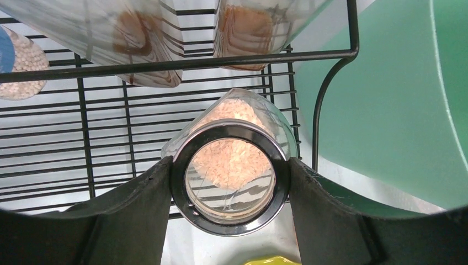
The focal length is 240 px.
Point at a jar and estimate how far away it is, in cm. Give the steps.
Location: (231, 150)
Edge pixels: (181, 212), (288, 123)
Apparent size = √((288 − 181)² + (212 − 123)²) = 139 px
True size ≈ 8.4 cm
Distance = focal length × true size / apparent size = 240 × 8.4 / 139 = 14.5 cm
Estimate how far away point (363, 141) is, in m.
0.227
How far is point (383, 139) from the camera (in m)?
0.197
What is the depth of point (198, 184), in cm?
13.8
